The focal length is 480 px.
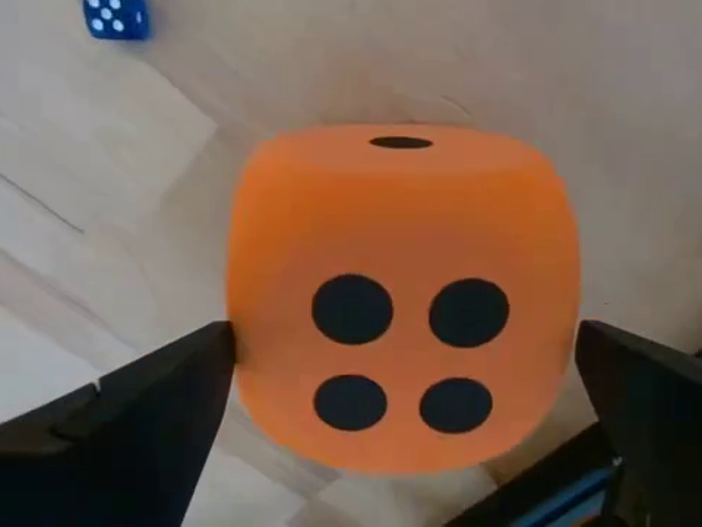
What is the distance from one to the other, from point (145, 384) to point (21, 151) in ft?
0.461

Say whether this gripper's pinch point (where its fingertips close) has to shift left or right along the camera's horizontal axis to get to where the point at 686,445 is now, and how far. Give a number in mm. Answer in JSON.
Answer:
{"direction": "right", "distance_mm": 39}

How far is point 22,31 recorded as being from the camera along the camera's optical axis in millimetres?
155

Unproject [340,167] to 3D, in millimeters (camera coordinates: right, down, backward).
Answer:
(-2, -19, -95)

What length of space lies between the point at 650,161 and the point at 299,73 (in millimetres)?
126

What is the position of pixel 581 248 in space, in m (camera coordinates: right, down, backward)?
(0.088, -0.006, -0.178)

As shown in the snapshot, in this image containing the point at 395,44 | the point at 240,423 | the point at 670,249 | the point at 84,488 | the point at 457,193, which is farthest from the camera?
the point at 240,423

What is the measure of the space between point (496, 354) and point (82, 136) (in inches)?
6.14

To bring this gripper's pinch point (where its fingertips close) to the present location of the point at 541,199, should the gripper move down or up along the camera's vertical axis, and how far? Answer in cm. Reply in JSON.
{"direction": "up", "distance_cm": 3.1}

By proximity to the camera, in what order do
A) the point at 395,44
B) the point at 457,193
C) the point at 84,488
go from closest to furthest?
1. the point at 84,488
2. the point at 457,193
3. the point at 395,44

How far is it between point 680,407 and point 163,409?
3.32 inches

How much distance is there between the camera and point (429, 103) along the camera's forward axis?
0.159 metres

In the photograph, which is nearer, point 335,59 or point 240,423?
point 335,59

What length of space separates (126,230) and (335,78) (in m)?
0.097

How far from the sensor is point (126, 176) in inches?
6.82

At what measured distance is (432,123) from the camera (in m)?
0.162

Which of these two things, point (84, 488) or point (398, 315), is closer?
point (84, 488)

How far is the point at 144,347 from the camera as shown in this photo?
8.02 inches

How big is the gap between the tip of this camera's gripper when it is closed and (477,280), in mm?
24

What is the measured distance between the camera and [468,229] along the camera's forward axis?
9.0 cm

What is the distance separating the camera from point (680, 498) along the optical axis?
0.249ft

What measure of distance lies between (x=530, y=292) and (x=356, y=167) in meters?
0.043

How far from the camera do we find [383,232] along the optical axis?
9.0 cm

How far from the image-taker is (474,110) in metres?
0.159

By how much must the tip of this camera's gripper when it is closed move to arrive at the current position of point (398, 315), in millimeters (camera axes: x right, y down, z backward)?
(-5, -7, 13)

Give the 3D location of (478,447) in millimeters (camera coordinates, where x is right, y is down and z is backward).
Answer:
(29, 42, -108)

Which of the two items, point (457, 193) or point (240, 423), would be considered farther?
point (240, 423)
